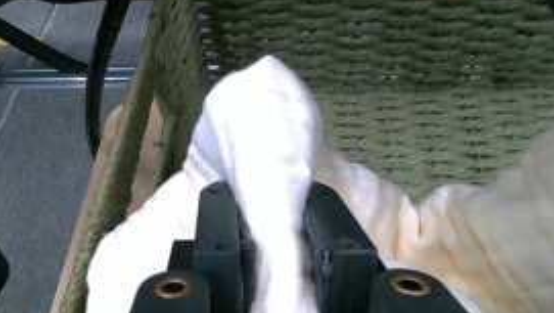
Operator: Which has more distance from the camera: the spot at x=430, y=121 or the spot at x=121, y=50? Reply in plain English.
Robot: Looking at the spot at x=121, y=50 and the spot at x=430, y=121, the one further back is the spot at x=121, y=50.
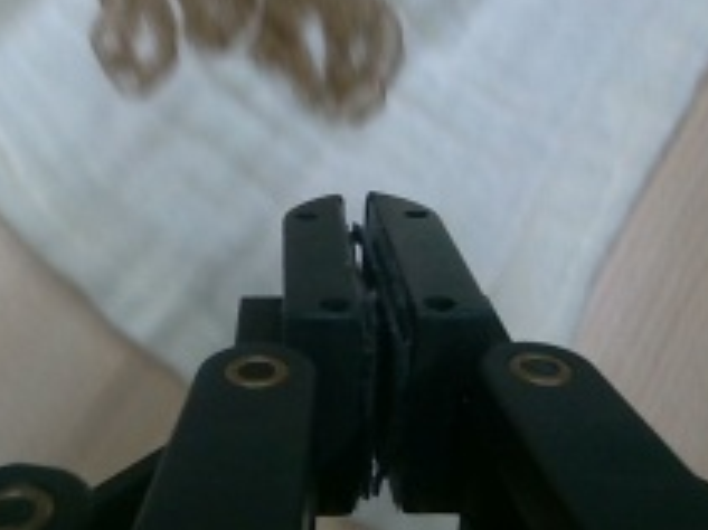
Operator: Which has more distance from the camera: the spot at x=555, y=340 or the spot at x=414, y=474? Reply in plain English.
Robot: Looking at the spot at x=414, y=474 and the spot at x=555, y=340, the one further back is the spot at x=555, y=340.
